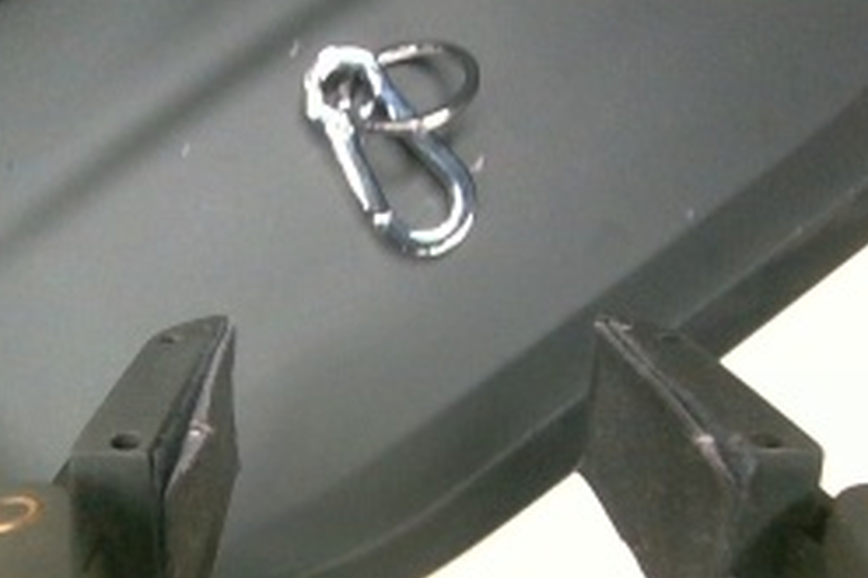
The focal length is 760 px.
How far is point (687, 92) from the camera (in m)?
0.178
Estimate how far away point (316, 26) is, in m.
0.170
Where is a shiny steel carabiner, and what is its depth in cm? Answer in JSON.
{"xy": [341, 110], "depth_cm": 16.9}
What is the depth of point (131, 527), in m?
0.072
